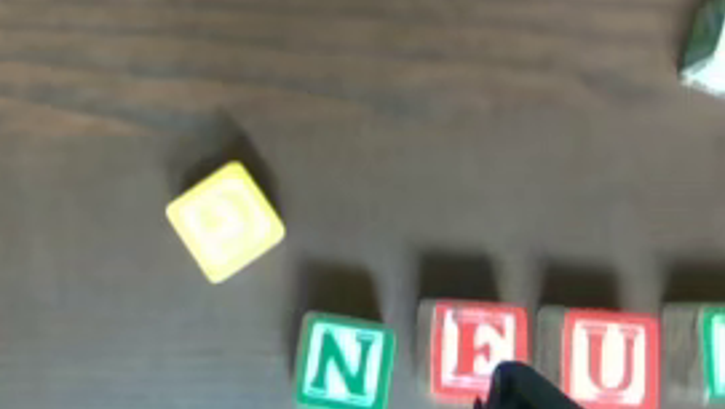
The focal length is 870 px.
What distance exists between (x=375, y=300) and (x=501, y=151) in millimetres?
72

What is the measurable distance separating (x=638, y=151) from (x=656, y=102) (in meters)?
0.020

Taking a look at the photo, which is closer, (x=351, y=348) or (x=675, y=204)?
(x=351, y=348)

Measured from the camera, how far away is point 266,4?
32.8 cm

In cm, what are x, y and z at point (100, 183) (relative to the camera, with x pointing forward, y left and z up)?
(31.6, 9.8, 0.8)

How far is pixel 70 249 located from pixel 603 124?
20.2 centimetres

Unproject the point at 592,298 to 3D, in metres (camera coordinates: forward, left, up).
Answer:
(0.332, -0.080, -0.032)

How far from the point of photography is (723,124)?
34.2 centimetres

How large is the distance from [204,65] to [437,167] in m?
0.095

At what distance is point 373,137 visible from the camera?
1.077 ft

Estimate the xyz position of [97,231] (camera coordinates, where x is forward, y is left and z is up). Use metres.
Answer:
(0.315, 0.098, -0.010)

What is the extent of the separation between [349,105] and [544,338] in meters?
0.106

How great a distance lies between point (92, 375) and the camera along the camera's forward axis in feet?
1.019

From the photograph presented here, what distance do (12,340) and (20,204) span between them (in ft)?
0.163

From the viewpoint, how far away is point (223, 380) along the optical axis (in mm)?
316

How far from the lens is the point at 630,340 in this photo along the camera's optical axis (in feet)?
0.990

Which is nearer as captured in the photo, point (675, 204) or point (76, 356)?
point (76, 356)

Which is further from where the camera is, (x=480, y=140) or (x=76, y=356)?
(x=480, y=140)

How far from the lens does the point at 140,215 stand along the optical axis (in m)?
0.317

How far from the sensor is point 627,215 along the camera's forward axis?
336 millimetres

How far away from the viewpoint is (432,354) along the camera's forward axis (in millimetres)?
295
